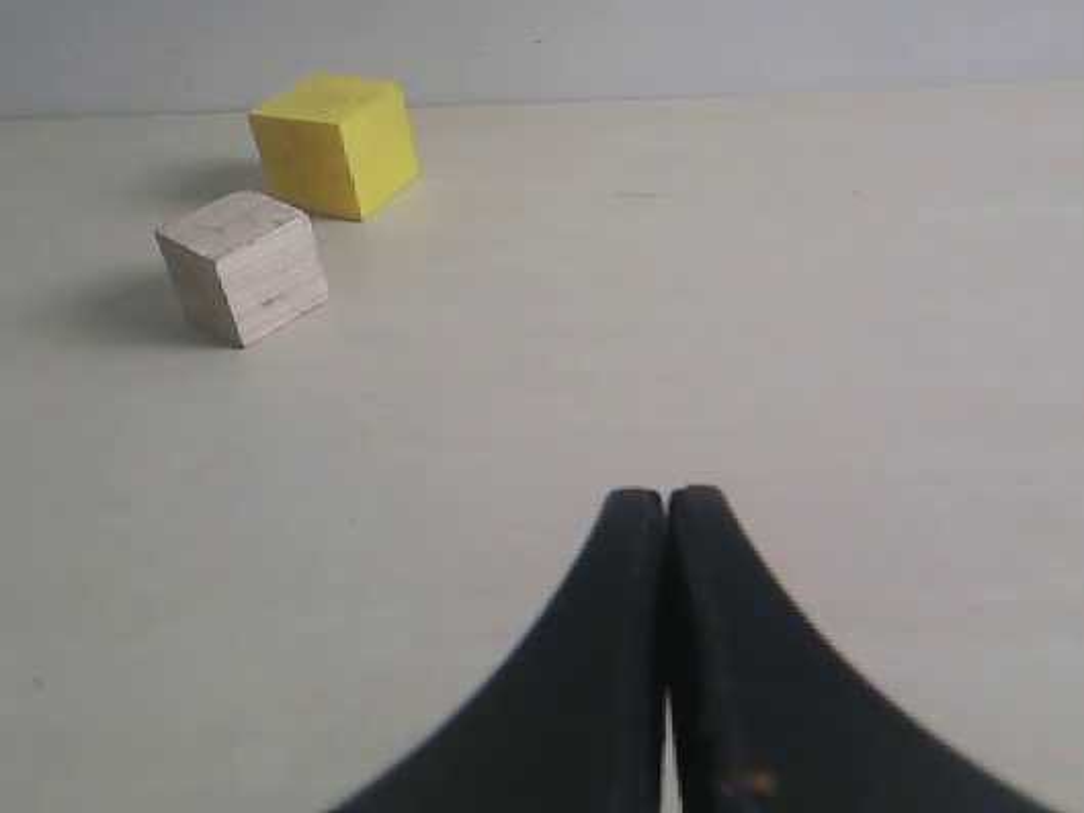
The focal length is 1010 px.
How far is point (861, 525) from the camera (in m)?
0.36
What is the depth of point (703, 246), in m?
0.53
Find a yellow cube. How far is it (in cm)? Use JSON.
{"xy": [332, 142], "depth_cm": 54.5}
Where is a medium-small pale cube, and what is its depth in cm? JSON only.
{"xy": [242, 265], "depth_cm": 45.8}
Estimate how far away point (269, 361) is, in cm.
46.3
